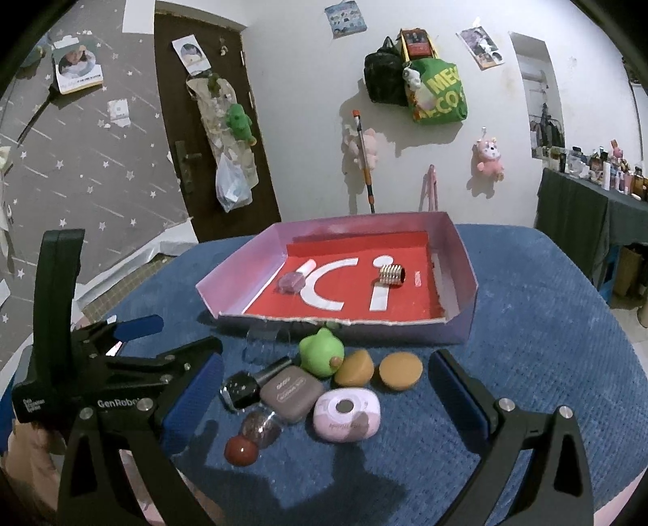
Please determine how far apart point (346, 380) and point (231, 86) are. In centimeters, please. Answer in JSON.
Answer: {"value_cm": 168}
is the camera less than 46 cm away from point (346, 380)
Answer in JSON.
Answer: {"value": true}
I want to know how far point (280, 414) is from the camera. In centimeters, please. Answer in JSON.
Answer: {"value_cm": 18}
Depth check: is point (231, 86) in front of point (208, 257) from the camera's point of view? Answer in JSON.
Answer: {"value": false}
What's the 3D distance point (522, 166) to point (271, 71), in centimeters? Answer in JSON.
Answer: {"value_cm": 171}
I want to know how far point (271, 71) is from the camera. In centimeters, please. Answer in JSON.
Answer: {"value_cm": 117}
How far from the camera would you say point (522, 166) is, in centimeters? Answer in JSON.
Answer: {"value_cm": 103}
